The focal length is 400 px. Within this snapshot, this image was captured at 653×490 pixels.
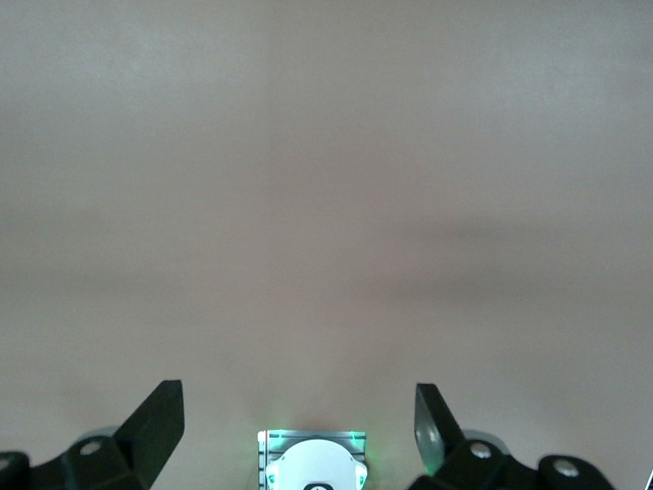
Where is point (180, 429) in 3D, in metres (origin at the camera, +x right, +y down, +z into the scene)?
(-0.056, 0.069, 0.148)

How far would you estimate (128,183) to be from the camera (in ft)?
1.874

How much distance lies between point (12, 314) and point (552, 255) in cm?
86.8

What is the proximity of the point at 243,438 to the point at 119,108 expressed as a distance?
1.907 ft

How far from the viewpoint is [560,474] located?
0.304ft

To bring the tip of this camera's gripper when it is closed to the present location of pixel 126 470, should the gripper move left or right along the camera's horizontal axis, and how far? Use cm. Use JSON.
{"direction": "left", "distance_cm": 4.1}

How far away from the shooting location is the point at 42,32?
0.509 m

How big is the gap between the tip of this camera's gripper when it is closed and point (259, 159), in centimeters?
45.2

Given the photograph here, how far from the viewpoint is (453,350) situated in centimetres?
67.1

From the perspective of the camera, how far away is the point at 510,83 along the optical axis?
0.544 metres

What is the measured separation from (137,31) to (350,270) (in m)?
0.441

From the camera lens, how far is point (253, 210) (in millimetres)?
589

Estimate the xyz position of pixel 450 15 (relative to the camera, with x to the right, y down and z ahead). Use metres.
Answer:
(0.160, -0.305, 0.518)

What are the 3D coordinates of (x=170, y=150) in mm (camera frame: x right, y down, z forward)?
(-225, -137, 559)

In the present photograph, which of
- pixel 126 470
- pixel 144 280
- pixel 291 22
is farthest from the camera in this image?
pixel 144 280

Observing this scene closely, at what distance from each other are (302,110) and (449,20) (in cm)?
22.7

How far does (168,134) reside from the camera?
0.552 m

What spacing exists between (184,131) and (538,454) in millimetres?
844

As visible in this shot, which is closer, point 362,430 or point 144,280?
point 144,280

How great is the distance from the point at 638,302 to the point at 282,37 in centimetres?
70.1

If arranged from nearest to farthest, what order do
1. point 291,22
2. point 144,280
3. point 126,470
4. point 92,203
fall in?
point 126,470
point 291,22
point 92,203
point 144,280

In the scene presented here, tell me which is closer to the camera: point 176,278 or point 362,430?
point 176,278

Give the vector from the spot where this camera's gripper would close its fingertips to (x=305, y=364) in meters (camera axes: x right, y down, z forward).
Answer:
(-0.029, 0.141, 0.506)

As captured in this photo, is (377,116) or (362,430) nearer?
(377,116)

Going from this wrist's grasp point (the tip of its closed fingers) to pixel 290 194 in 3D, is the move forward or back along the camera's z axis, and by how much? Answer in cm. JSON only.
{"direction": "forward", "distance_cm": 42.0}

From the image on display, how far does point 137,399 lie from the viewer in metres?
0.682

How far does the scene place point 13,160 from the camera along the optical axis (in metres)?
0.557
